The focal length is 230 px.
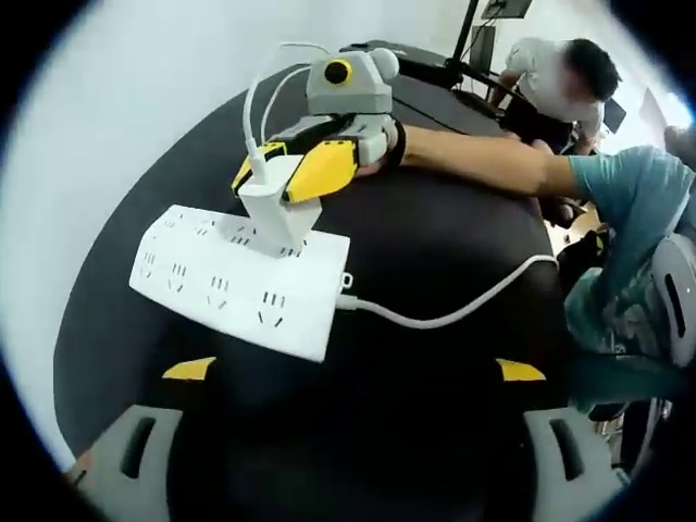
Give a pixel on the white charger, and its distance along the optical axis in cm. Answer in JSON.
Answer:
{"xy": [277, 209], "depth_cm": 11.7}

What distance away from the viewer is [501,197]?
29.0 cm

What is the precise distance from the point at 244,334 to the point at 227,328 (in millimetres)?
13

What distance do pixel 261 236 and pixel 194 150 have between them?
0.273 m

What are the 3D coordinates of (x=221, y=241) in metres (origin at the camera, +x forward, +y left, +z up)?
(0.166, 0.107, 0.017)

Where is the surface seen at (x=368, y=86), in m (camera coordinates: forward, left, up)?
(0.154, -0.014, 0.150)

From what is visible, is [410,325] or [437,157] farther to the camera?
[437,157]

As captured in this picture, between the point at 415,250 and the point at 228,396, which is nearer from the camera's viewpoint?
the point at 228,396

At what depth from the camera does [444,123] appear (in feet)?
1.290

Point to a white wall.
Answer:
[132,97]

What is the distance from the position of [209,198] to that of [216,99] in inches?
13.75

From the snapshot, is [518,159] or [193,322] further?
[518,159]

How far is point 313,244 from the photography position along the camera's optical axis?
0.579 ft

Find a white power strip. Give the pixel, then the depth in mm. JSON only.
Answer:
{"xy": [234, 285], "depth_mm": 150}

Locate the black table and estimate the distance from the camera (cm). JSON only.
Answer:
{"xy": [434, 218], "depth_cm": 24.6}

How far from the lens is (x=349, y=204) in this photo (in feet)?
0.794

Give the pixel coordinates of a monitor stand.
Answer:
(464, 33)

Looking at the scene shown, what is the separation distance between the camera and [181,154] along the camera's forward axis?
0.908ft

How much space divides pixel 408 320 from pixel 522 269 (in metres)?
0.151

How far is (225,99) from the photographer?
383mm

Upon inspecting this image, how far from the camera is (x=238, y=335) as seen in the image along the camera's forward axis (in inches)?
5.53

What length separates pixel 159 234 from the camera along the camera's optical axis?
6.28 inches
